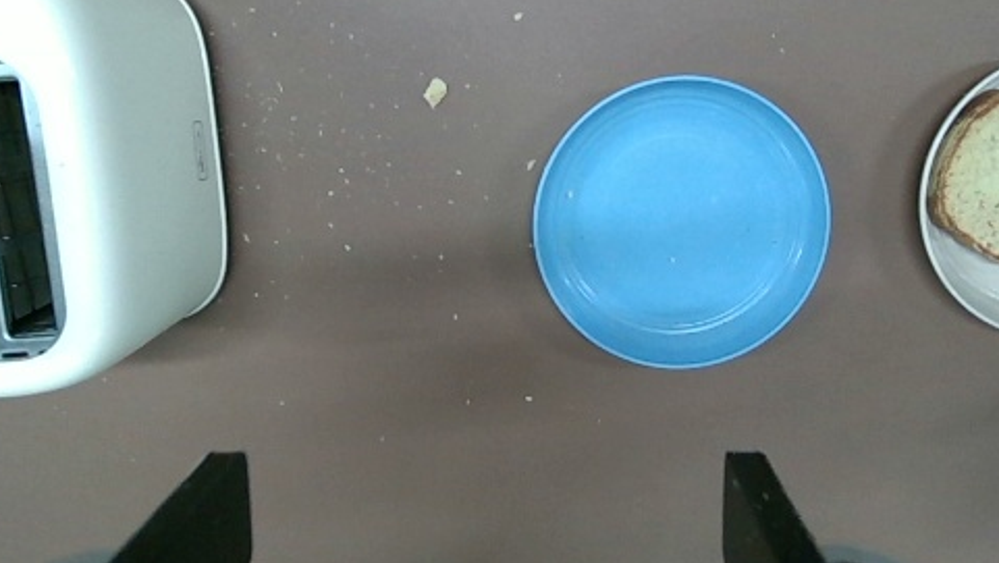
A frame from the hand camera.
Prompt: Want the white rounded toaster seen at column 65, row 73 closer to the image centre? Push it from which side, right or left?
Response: left

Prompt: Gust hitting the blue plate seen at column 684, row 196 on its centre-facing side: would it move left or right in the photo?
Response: right

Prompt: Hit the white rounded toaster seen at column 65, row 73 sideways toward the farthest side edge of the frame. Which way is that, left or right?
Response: right

